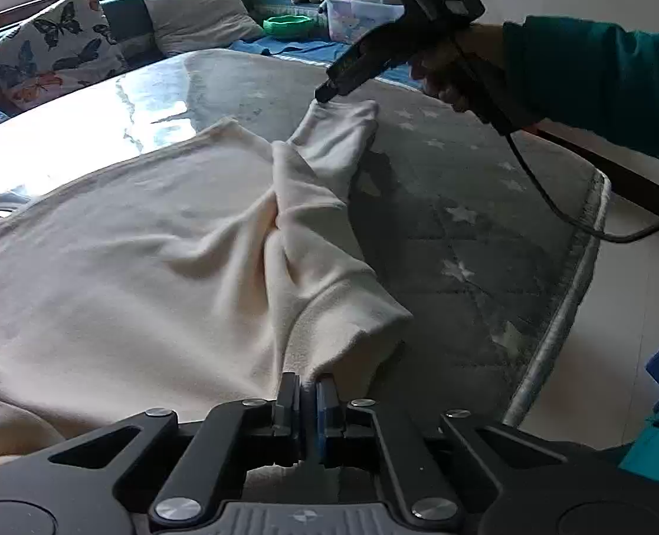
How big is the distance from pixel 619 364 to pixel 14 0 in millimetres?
3248

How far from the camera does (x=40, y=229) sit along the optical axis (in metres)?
0.281

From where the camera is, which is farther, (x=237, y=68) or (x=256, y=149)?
(x=237, y=68)

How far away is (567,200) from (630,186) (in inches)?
70.71

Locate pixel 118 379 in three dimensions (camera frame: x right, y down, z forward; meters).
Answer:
(-0.101, 0.054, 0.188)

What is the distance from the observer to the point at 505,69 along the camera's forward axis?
30.0 centimetres

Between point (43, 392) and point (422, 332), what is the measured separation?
0.199 m

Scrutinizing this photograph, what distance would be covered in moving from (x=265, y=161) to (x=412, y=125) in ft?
0.617

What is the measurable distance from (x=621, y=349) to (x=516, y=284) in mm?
1138

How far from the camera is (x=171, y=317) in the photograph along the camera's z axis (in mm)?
224

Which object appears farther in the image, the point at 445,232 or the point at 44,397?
the point at 445,232

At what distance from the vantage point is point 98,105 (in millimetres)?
494

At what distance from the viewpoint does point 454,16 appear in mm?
293

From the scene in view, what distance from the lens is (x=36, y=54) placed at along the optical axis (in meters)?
1.388

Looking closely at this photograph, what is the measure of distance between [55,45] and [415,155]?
1.845m

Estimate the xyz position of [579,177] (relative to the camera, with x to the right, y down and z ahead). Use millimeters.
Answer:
(267, -97, 403)

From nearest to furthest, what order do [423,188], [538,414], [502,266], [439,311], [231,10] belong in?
[439,311], [502,266], [423,188], [538,414], [231,10]

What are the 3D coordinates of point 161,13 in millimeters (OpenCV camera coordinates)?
(-833, -1297, 1825)

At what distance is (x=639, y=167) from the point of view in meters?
1.590

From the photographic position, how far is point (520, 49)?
0.932 feet

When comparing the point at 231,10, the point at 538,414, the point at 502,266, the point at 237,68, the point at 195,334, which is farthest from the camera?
the point at 231,10

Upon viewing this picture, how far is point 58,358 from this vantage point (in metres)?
0.195

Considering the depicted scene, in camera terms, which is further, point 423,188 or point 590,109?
point 423,188
